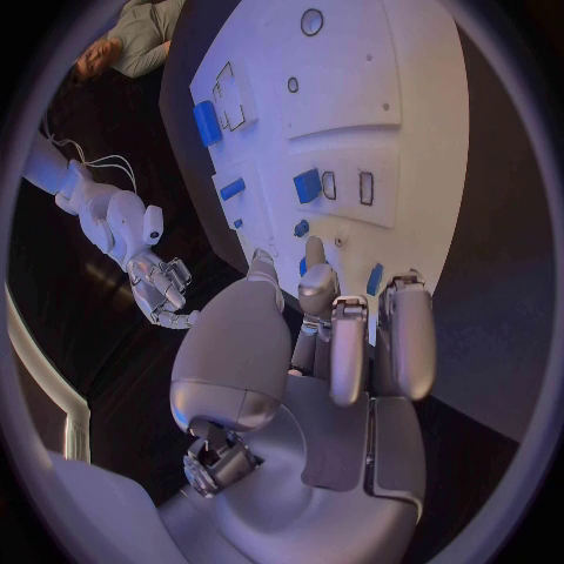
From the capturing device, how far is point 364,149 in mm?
100

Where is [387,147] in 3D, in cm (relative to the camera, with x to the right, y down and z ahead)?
(8.0, -8.4, 9.1)

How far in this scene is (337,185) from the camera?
131 mm

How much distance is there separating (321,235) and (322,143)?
3.30 inches

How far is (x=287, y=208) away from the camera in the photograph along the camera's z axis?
19.5 centimetres

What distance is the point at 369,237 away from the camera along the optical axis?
0.143 m

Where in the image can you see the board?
[389,107]

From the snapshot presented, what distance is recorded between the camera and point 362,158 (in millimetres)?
104

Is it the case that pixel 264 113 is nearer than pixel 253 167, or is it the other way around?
pixel 264 113

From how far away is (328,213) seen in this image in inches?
6.11

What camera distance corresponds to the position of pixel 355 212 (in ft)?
0.436

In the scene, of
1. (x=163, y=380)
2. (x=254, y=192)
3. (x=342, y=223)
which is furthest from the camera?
(x=163, y=380)

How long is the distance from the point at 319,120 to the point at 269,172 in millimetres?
89

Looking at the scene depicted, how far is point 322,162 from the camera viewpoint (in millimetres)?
130

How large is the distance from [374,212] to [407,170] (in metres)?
0.040

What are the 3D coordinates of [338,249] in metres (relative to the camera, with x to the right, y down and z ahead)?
(0.064, -0.031, 0.177)

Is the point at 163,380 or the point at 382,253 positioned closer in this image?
the point at 382,253

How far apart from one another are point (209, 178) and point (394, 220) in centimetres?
34.6
